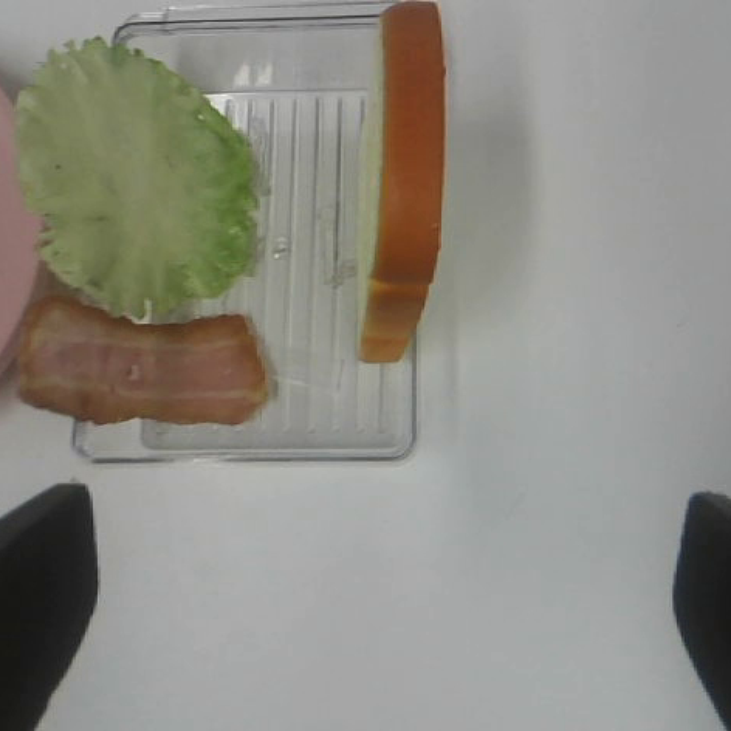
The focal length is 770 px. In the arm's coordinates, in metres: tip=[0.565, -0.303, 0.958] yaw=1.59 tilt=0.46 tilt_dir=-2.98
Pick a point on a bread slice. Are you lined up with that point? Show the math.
Bread slice: at (403, 116)
Spot straight below the gripper: (413, 460)
Gap right in the image ~ -0.001 m
Gap up in the image ~ 0.102 m
Image right, in the arm's axes = (cos(yaw), sin(yaw)) = (cos(1.59), sin(1.59)) = (-0.019, 1.000)
Image up, in the arm's axes = (-sin(yaw), cos(yaw)) = (-1.000, -0.019)
Move = gap right * image right + gap up * image up = -0.001 * (-0.019, 1.000) + 0.102 * (-1.000, -0.019) = (-0.102, -0.003) m
New position = tip + move = (0.565, -0.303) + (-0.102, -0.003) = (0.463, -0.306) m
Distance to move = sqrt((-0.102)**2 + (-0.003)**2) = 0.102 m
Lined up (within 0.02 m)? 0.102 >= 0.02, so no
